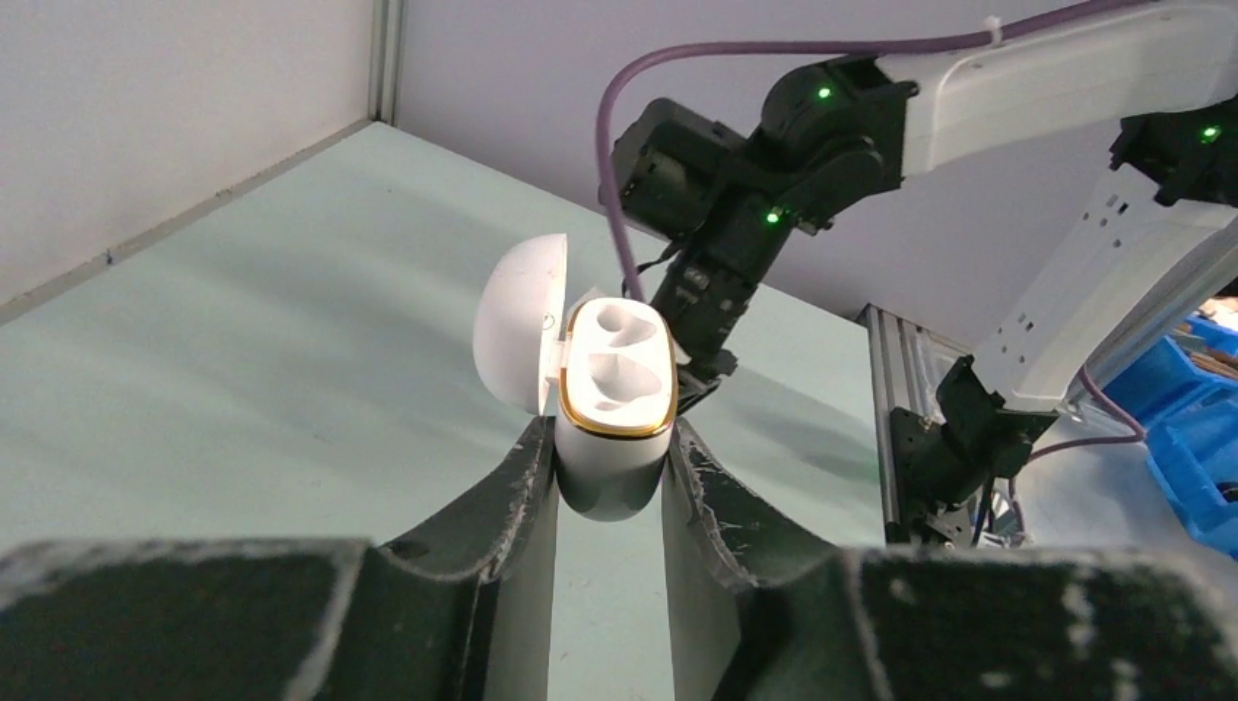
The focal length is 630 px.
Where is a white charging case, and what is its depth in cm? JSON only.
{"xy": [608, 365], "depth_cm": 12.1}
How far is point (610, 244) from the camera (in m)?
0.78
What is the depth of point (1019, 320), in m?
0.50
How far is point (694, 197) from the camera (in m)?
0.36
